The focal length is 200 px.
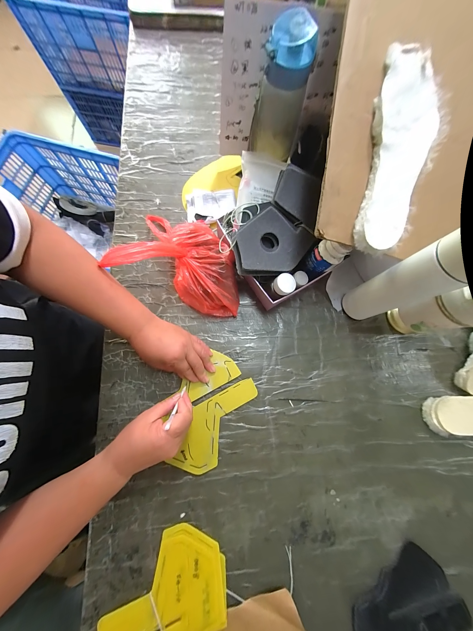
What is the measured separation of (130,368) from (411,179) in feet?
1.75

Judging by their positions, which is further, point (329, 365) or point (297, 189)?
point (329, 365)

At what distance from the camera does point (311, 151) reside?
428 millimetres

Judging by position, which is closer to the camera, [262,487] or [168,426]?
[168,426]

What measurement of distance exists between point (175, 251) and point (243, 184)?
177 millimetres

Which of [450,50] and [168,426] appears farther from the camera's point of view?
[450,50]

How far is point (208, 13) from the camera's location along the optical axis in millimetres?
568

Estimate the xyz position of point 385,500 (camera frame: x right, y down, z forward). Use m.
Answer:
(0.253, 0.315, 0.346)

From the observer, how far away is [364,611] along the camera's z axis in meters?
0.31

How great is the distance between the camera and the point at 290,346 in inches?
16.02

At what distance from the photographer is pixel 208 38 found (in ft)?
1.92

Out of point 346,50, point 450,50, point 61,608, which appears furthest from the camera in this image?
point 61,608

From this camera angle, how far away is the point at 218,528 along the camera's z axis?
329 mm

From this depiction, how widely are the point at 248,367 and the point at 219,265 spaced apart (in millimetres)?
200

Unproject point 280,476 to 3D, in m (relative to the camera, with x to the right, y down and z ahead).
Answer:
(0.076, 0.278, 0.352)

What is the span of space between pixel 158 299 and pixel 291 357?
0.29 m

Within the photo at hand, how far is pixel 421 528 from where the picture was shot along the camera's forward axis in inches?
13.12

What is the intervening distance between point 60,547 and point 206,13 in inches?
45.96

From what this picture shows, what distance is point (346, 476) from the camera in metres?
0.35

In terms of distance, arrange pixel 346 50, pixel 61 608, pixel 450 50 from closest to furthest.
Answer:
1. pixel 346 50
2. pixel 450 50
3. pixel 61 608

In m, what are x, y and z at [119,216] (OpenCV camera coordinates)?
(-0.255, -0.215, 0.445)

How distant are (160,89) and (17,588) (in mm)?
935

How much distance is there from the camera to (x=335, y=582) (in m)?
0.32
